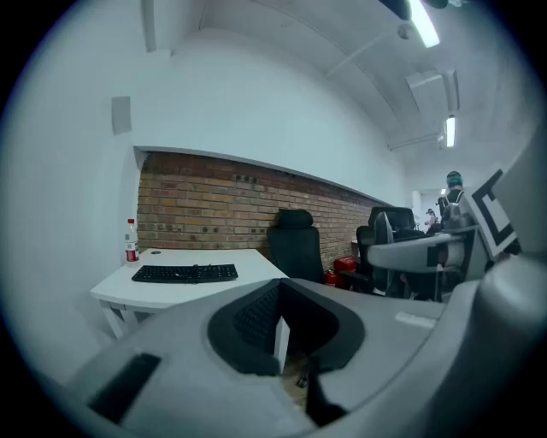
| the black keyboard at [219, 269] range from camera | 52.9 cm |
